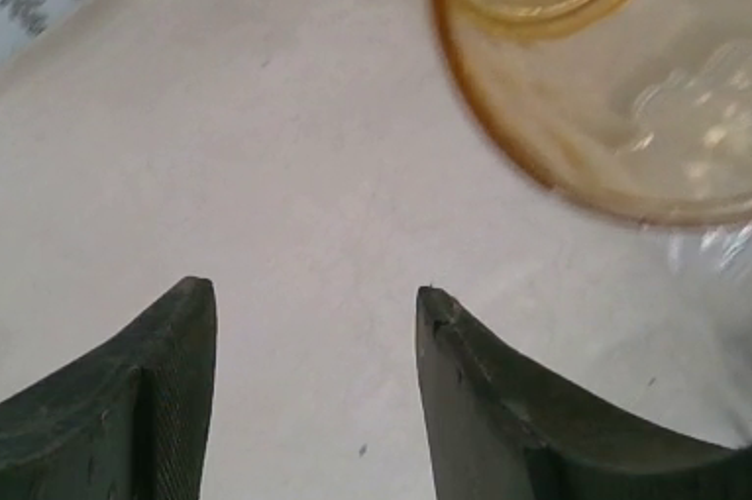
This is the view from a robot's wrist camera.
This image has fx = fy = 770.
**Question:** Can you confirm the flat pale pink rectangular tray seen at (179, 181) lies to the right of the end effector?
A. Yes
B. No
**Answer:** B

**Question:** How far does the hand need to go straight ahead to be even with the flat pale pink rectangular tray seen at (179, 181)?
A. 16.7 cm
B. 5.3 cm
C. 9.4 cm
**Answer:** B

